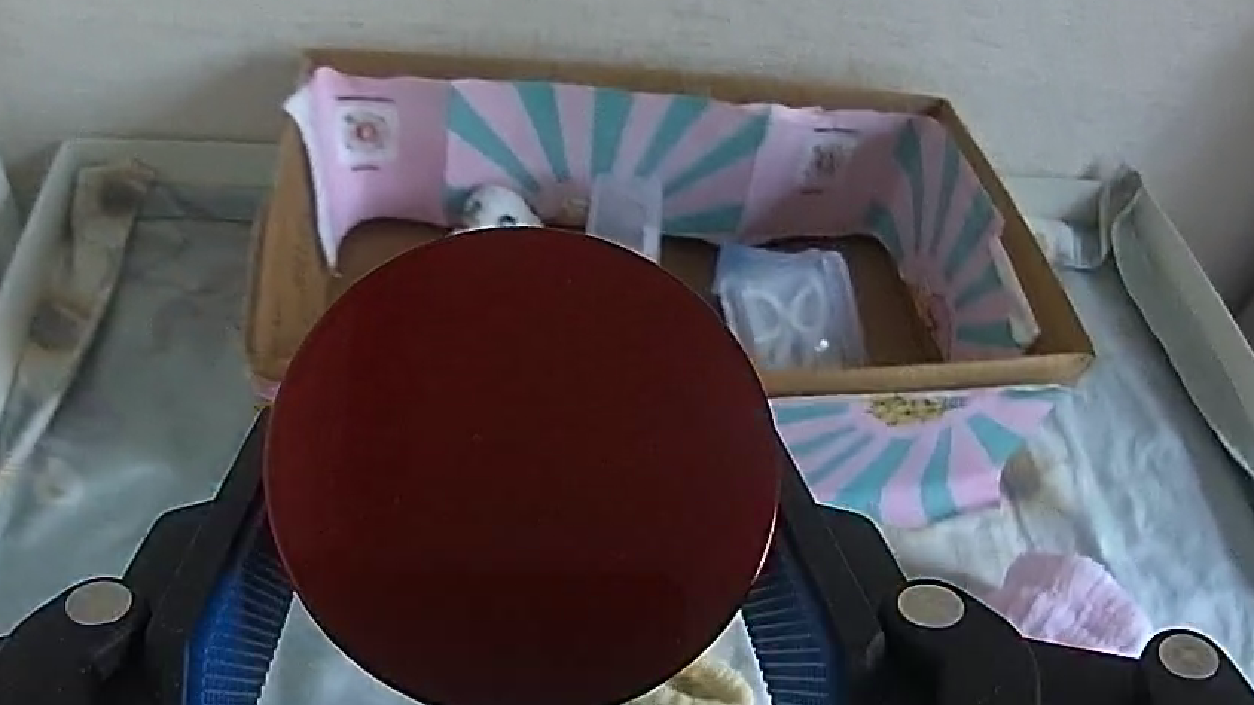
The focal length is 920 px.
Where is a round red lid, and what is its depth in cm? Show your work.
Position in the image: (519, 439)
Edge pixels: (285, 563), (758, 385)
Size in the image = √((758 - 285)² + (563 - 385)²) = 505 px
Physical size ≈ 5.3 cm
Depth = focal length × physical size / size in the image = 920 × 5.3 / 505 = 9.7 cm
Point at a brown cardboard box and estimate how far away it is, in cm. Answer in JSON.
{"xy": [884, 290], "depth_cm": 42.8}
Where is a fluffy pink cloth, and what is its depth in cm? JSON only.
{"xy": [1065, 600], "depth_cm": 33.6}
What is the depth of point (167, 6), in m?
0.353
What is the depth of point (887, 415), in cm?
31.5
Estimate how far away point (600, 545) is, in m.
0.087
